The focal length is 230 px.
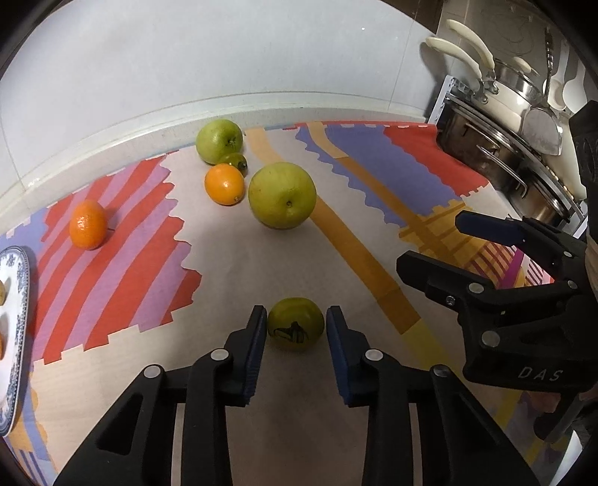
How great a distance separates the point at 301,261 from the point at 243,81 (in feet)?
0.732

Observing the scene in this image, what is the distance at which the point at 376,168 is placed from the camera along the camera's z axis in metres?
0.263

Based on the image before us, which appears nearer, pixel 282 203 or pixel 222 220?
pixel 282 203

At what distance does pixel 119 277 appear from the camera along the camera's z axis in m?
0.130

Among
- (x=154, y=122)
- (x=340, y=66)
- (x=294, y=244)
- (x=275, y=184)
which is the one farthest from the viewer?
(x=340, y=66)

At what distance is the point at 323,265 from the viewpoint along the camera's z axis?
161 millimetres

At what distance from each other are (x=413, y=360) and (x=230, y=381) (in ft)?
0.381

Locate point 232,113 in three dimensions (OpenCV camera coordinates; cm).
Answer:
(-7.4, -16.3, 22.4)

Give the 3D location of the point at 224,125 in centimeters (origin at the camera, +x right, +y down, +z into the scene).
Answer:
(-7.1, -12.7, 19.3)

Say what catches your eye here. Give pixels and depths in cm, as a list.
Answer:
- dark calyx (296, 323): 10.8 cm

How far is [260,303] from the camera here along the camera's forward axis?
13.8 cm

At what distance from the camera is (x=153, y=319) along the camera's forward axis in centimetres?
11.9

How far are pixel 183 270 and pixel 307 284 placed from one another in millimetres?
85

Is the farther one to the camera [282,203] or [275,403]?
[282,203]

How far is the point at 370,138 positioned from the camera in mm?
311

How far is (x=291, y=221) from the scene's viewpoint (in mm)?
161

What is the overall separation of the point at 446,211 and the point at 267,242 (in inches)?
8.63

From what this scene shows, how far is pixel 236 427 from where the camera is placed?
91 millimetres
